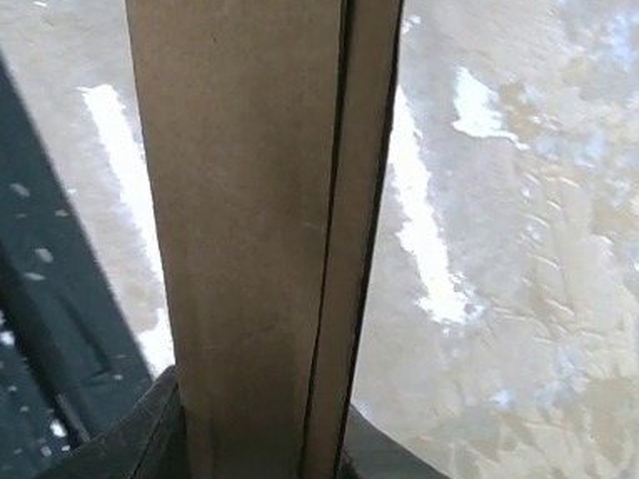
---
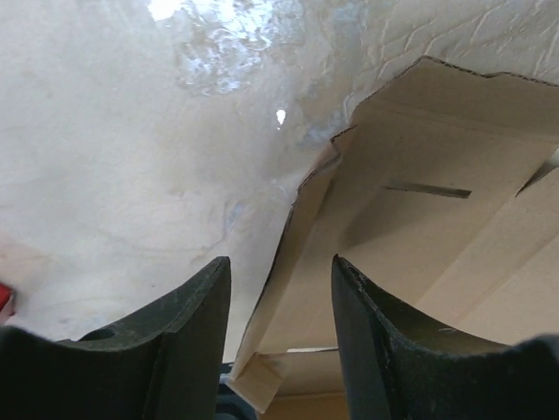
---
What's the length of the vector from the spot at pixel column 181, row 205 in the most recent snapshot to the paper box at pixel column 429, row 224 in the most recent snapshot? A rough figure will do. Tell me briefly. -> About 12 centimeters.
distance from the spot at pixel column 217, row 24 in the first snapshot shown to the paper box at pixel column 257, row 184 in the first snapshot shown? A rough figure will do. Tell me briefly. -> Roughly 2 centimeters.
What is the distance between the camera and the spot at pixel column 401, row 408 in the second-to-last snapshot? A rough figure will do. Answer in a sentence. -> I'd estimate 26 centimeters.
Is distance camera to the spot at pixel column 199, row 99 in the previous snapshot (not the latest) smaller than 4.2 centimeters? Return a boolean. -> False
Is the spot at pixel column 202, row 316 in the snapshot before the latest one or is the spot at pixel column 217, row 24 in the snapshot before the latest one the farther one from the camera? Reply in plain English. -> The spot at pixel column 202, row 316 in the snapshot before the latest one, by depth.
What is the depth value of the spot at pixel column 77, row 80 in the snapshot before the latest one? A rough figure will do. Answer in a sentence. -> I'd say 21 centimeters.
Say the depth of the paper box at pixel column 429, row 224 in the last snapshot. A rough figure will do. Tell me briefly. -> Depth: 16 centimeters.
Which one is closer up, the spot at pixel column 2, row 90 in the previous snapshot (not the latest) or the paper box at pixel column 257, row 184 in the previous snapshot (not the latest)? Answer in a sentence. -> The closer one is the paper box at pixel column 257, row 184 in the previous snapshot (not the latest).
